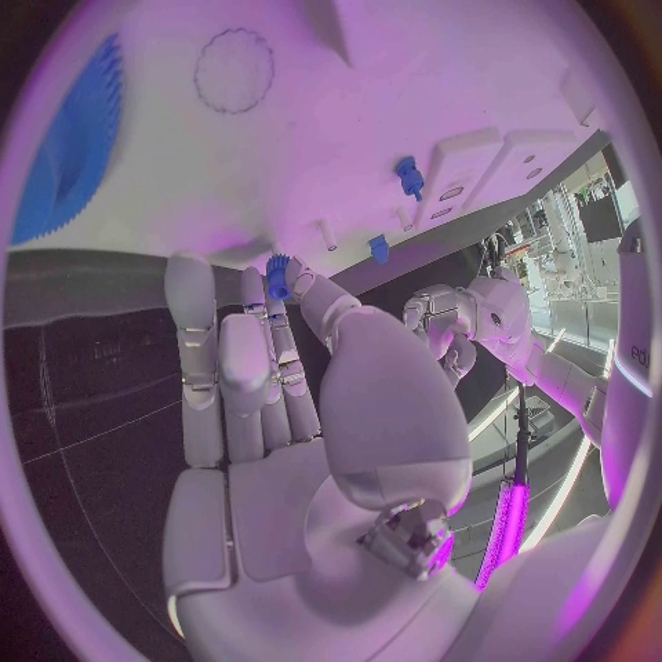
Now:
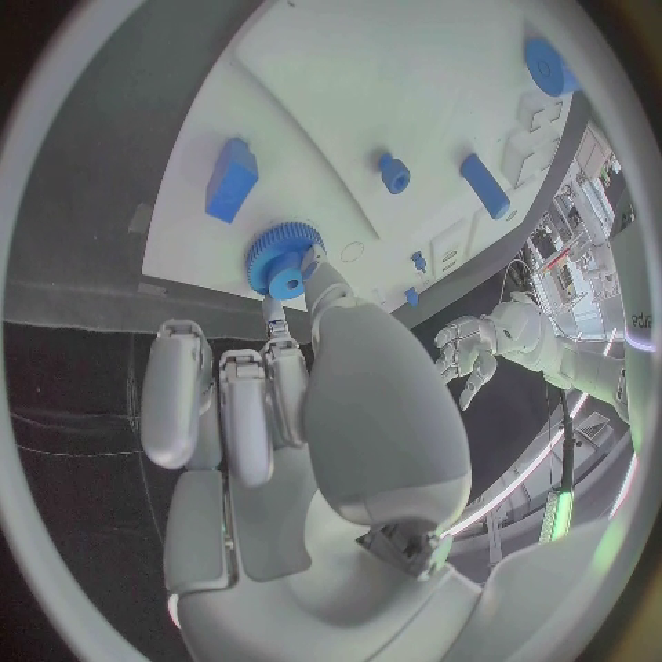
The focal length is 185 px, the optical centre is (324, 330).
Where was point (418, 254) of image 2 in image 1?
[410, 163]
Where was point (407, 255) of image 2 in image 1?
[390, 159]
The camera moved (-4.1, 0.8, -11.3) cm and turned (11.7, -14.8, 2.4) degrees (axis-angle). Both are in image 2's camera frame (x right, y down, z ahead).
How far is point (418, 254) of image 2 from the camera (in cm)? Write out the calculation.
Match in image 1: (410, 163)
Lens distortion: too large to triangulate
Depth by eye ≈ 20.0 cm
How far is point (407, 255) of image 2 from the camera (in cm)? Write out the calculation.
Match in image 1: (390, 159)
Lens distortion: too large to triangulate
Depth by eye ≈ 20.1 cm
